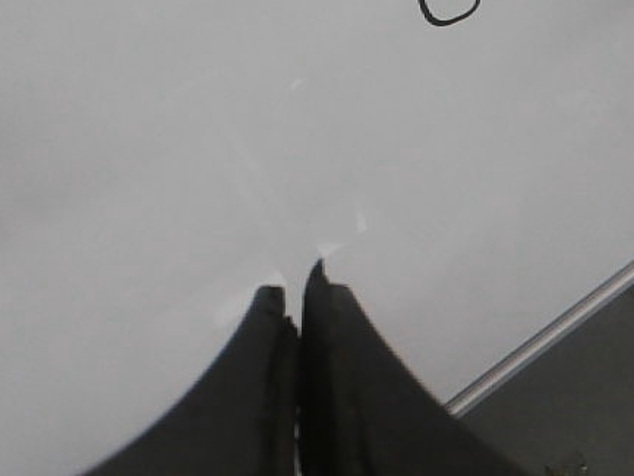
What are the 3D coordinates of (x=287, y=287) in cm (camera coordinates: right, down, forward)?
(-1.5, 2.6, 38.0)

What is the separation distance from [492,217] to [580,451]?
2.472 feet

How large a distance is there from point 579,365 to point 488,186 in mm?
784

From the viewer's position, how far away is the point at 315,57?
1.102 ft

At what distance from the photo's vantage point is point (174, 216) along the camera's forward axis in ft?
1.113

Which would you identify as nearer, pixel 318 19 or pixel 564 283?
pixel 318 19

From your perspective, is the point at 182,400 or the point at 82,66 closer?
the point at 182,400

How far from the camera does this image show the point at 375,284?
0.401m

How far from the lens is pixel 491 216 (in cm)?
41.9

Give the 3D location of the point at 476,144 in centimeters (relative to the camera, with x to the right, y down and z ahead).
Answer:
(8.7, -5.1, 39.3)

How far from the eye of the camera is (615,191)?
460 mm

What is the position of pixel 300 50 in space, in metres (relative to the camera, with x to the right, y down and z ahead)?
(-0.008, -0.088, 0.331)

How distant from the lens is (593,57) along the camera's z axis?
404mm

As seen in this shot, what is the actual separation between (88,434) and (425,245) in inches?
7.87

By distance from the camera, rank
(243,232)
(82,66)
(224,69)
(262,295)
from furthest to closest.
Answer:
(243,232)
(224,69)
(82,66)
(262,295)

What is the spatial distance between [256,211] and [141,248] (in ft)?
0.191

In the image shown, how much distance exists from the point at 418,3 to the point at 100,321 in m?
0.215

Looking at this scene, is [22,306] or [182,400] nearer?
[182,400]

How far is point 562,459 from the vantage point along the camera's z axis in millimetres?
1051

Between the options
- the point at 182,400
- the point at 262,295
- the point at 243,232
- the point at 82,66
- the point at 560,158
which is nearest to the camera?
the point at 182,400

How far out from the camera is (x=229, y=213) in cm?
35.0

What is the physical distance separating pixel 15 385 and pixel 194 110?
150mm

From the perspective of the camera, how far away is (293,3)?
32.0 cm
